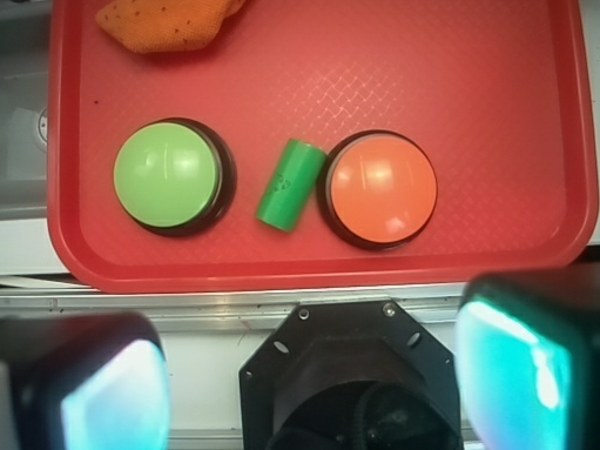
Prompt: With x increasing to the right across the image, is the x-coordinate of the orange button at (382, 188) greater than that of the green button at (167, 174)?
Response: yes

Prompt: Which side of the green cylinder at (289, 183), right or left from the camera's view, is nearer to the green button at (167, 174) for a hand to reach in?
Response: left

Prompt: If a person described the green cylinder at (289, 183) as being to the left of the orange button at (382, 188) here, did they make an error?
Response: no

